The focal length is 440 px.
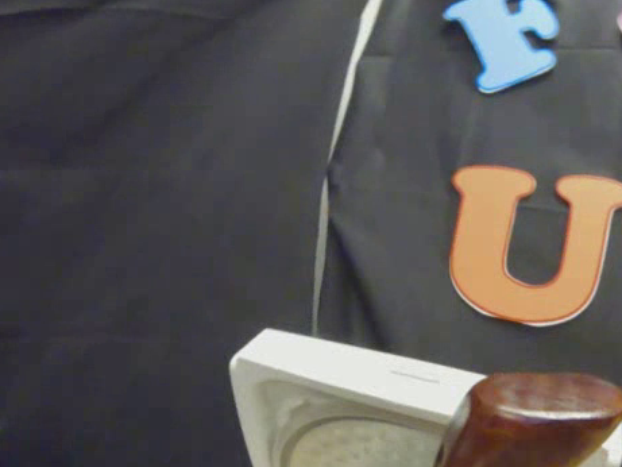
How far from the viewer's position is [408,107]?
0.932m

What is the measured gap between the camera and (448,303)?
0.766 meters

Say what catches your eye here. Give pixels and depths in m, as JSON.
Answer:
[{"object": "cooker lid", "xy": [316, 432], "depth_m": 0.223}, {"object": "spoon", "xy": [518, 439], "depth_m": 0.060}]

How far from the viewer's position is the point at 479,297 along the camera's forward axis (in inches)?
28.40

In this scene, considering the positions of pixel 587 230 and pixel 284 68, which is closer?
pixel 587 230

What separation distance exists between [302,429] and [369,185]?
2.465 ft

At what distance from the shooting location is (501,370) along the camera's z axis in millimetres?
674

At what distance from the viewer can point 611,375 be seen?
1.771 feet

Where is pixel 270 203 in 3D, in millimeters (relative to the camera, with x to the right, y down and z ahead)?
(-80, -67, 833)

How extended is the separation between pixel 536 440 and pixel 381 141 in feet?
3.081

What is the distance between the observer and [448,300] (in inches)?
30.22

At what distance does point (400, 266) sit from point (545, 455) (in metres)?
0.795

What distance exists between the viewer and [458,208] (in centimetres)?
79.3

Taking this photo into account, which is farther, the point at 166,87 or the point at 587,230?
the point at 166,87

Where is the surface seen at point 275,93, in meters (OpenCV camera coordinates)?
(-0.089, -0.319, 0.840)

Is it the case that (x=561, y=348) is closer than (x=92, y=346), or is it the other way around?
(x=561, y=348)

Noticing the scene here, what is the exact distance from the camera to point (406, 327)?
0.805m

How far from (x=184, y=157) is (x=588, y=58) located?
845mm
